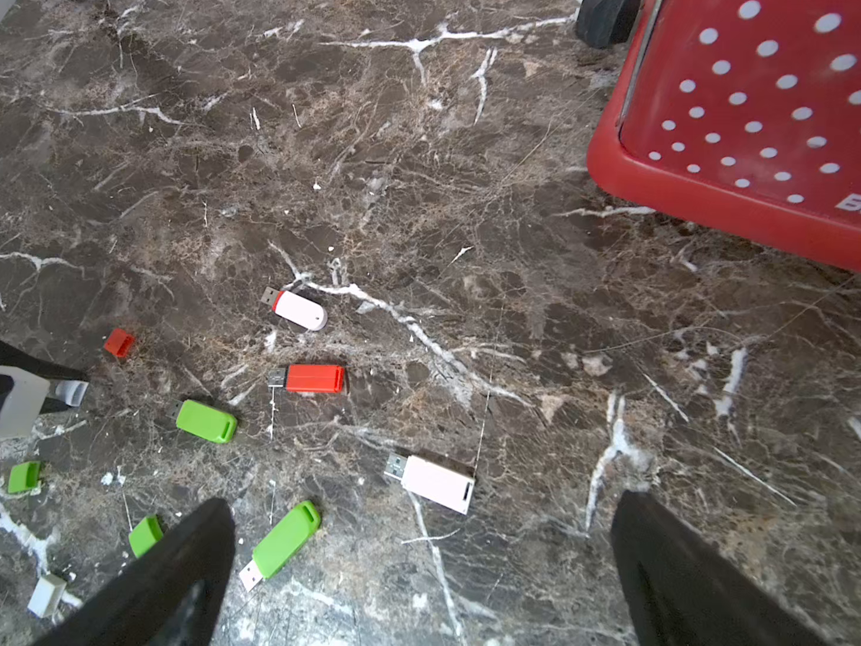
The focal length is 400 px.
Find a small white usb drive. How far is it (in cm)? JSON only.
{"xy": [434, 481], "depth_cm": 23.2}
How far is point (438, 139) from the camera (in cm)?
31.6
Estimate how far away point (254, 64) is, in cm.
39.1
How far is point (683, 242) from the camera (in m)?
0.250
